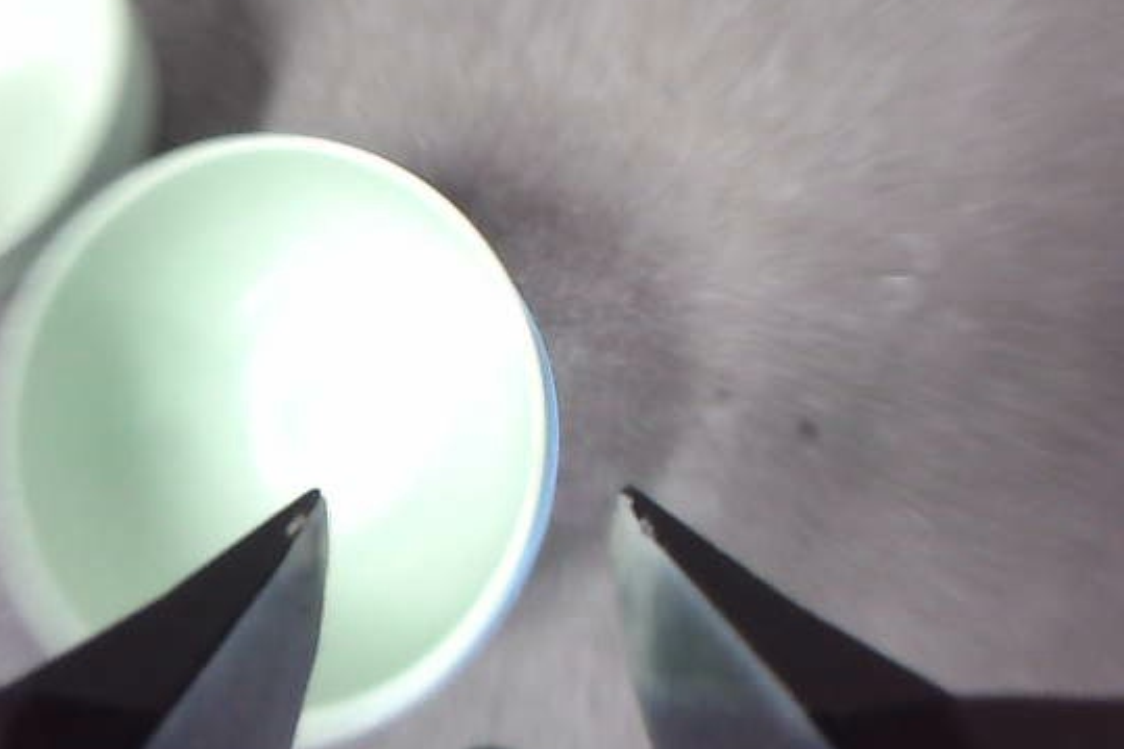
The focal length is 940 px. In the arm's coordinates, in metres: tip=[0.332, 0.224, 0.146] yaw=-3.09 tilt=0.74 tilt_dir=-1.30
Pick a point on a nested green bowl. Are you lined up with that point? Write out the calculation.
Nested green bowl: at (259, 399)
Going straight down, the gripper lands at: (561, 588)
Gap right in the picture ≈ -0.084 m
Gap up in the picture ≈ 0.051 m
Picture right, in the arm's axes = (cos(yaw), sin(yaw)) = (cos(-3.09), sin(-3.09)) = (-0.999, -0.052)
Picture up, in the arm's axes = (-sin(yaw), cos(yaw)) = (0.052, -0.999)
Move = gap right · picture right + gap up · picture up = -0.084 · (-0.999, -0.052) + 0.051 · (0.052, -0.999) = (0.087, -0.047) m
Goal = tip + move = (0.332, 0.224) + (0.087, -0.047) = (0.419, 0.177) m
Distance to move = √(0.087² + (-0.047)²) = 0.099 m
Lined up (within 0.02 m)? 0.099 ≥ 0.02, so no
